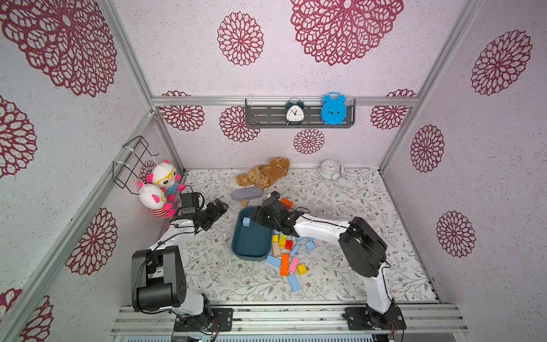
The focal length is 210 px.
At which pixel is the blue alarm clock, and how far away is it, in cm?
(334, 110), 91.6 cm
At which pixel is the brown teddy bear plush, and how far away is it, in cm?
(264, 175), 107.8 cm
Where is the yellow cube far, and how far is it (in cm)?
(302, 270), 85.6 cm
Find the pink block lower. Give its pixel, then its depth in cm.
(295, 261), 88.8 cm
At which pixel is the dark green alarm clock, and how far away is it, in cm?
(295, 112), 91.8 cm
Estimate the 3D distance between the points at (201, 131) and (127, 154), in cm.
39.3
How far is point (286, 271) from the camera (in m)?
0.859
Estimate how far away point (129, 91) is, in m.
0.846
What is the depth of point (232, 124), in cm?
105.9
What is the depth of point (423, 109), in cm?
95.1
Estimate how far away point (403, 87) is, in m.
0.923
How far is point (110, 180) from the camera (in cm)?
69.1
